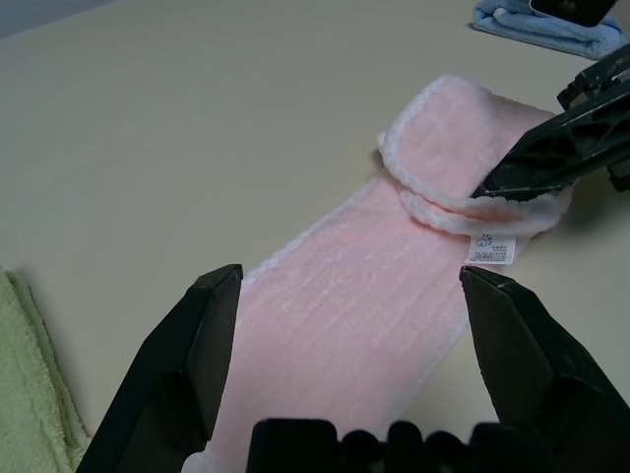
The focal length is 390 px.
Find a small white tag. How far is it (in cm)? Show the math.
Location: (495, 249)
Opposite edges: (469, 249), (515, 249)
Size in pixels = 515 - 469 = 46 px
True size ≈ 2.7 cm
Distance = focal length × true size / size in pixels = 390 × 2.7 / 46 = 22.9 cm
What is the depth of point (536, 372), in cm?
7.6
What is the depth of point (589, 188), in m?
0.267
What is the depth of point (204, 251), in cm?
27.8
